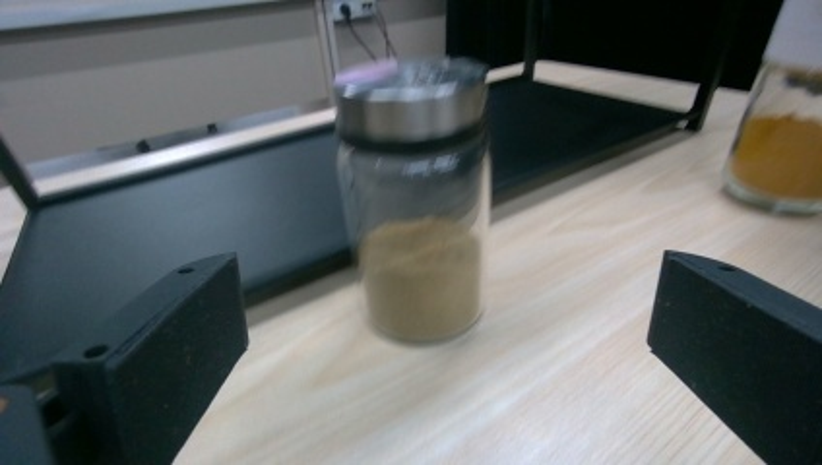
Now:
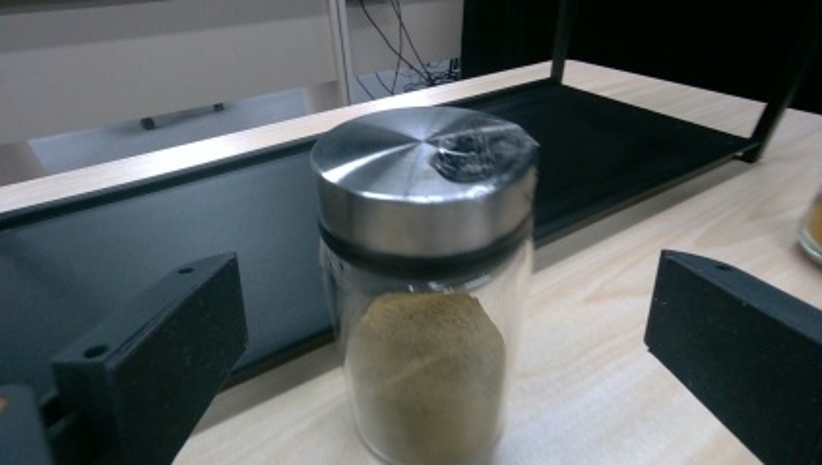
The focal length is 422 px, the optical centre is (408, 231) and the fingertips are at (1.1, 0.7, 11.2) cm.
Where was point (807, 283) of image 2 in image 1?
[727, 213]
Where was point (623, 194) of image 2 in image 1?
[582, 152]
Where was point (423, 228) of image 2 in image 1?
[409, 120]
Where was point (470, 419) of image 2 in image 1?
[454, 294]
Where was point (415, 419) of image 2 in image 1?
[413, 292]
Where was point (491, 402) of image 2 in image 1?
[471, 282]
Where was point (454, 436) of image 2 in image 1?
[443, 307]
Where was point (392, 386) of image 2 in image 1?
[395, 268]
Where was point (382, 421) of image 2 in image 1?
[388, 295]
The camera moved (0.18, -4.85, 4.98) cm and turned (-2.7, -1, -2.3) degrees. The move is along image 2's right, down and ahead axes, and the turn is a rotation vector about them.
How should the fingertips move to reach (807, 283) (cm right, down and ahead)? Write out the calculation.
Match in image 1: (727, 213)
Lens distortion: small
With the camera's turn undone = (727, 213) rotated by (2.7, 1, 2.3) degrees = (740, 206)
Disparity in y = 206 - 283 = -77 px
Pixels from centre = 206 - 231 = -25 px
Depth = (focal length * move down - pixels from centre * move ahead) / disparity = (422 * (-4.85) - (-25) * 4.98) / (-77) = (-2046.7 - (-124.5)) / (-77) = -1922.2 / (-77) = 25.0 cm
Right of the camera: about 23.9 cm
Down from the camera: about 3.1 cm
Offset = (right, down, depth) - fingertips = (23.9, 3.1, 25.0) - (1.1, 0.7, 11.2) = (22.8, 2.4, 13.8) cm
If I closed now, would that point be between the fingertips? no
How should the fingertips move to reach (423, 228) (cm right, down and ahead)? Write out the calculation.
Match in image 1: (409, 120)
Lens distortion: small
With the camera's turn undone = (409, 120) rotated by (2.7, 1, 2.3) degrees = (421, 99)
Disparity in y = 99 - 228 = -129 px
Pixels from centre = 99 - 231 = -132 px
Depth = (focal length * move down - pixels from centre * move ahead) / disparity = (422 * (-4.85) - (-132) * 4.98) / (-129) = (-2046.7 - (-657.36)) / (-129) = -1389.34 / (-129) = 10.8 cm
Right of the camera = (x - centre x) * depth / focal length = (423 - 408) * 10.8 / 422 = 0.4 cm
Down from the camera = (y - centre y) * depth / focal length = (228 - 231) * 10.8 / 422 = -0.1 cm
Offset = (right, down, depth) - fingertips = (0.4, -0.1, 10.8) - (1.1, 0.7, 11.2) = (-0.7, -0.8, -0.4) cm
If I closed now, would that point be between the fingertips? yes
